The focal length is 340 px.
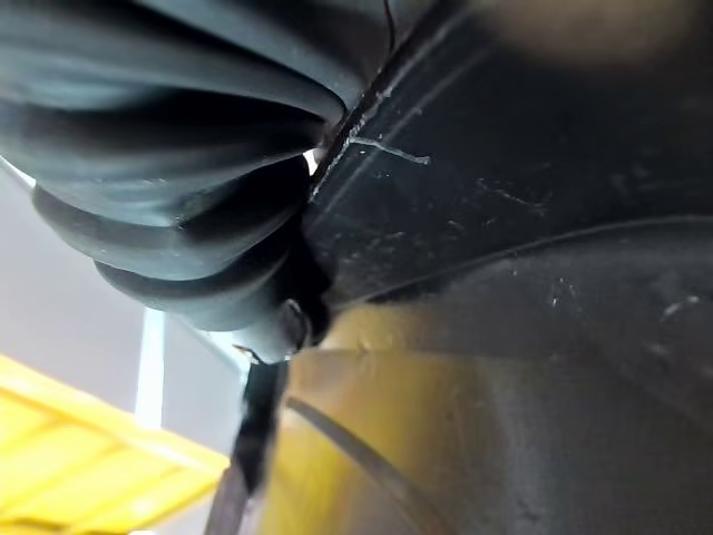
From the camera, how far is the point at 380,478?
0.081 meters

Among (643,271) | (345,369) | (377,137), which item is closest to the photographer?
(643,271)

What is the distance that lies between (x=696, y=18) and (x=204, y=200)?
3.21 inches

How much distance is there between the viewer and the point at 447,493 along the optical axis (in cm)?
6.7

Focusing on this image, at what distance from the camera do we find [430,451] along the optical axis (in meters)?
0.075

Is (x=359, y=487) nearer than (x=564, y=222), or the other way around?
(x=564, y=222)

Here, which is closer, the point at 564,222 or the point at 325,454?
the point at 564,222

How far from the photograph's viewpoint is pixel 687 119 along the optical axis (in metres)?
0.034

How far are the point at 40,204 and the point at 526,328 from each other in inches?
3.77

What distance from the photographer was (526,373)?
0.160 feet

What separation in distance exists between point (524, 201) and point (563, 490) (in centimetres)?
3.9

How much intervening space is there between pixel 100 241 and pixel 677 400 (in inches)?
3.64

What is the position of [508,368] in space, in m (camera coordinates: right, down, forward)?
(0.024, 0.013, 0.051)

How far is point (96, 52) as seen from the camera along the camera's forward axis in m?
0.042

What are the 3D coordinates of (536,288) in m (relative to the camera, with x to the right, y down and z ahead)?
(0.028, 0.001, 0.050)

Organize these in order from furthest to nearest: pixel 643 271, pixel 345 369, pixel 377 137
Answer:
pixel 345 369 > pixel 377 137 > pixel 643 271

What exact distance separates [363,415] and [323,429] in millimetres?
12

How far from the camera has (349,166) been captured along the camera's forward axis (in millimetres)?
67

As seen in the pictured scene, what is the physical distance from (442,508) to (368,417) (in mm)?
25

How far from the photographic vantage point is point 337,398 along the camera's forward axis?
0.088 metres

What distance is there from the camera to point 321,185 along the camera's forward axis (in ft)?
0.237

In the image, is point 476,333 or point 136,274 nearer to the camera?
point 476,333

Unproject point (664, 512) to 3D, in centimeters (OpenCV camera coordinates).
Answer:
(3.1, 2.3, 3.2)
